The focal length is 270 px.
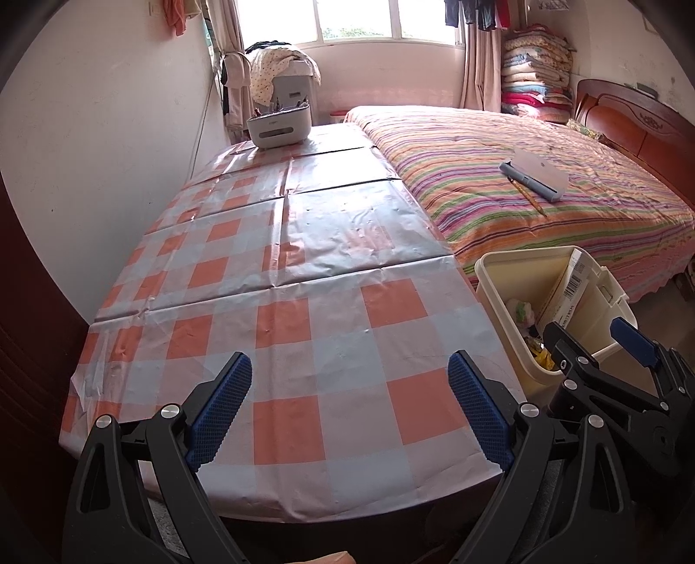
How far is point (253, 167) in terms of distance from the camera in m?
0.646

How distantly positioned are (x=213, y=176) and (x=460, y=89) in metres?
2.838

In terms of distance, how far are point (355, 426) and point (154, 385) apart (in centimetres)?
21.1

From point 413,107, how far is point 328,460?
5.101 feet

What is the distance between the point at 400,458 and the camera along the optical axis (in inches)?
6.31

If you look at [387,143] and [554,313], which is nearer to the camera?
[554,313]

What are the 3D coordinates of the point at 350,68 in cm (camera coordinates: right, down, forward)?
(2.1, -212.5, 198.5)

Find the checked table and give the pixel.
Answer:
(278, 269)

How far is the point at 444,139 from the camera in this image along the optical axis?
0.682 m

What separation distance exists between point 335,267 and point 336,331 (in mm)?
93

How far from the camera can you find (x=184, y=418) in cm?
6.7

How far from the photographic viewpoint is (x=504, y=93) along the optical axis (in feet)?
6.066

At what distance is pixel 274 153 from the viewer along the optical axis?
0.716 meters

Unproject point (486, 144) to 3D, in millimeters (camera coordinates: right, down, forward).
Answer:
(412, -421, 639)

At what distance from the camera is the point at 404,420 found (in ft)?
0.595

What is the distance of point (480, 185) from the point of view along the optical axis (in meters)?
0.437

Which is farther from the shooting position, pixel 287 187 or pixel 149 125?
pixel 149 125

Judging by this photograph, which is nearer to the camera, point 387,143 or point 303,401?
point 303,401
